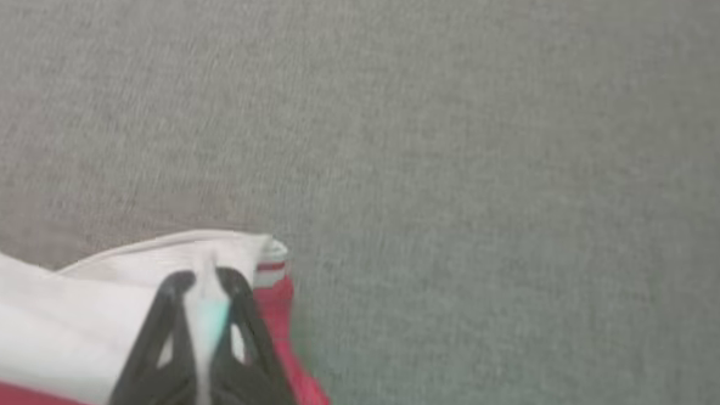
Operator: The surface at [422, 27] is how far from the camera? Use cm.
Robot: 25.5
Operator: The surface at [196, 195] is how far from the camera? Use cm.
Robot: 20.2
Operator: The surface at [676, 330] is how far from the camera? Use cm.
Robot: 21.2
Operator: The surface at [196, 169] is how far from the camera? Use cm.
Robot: 20.6
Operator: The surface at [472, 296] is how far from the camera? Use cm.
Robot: 20.4
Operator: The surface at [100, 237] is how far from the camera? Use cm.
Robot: 18.9
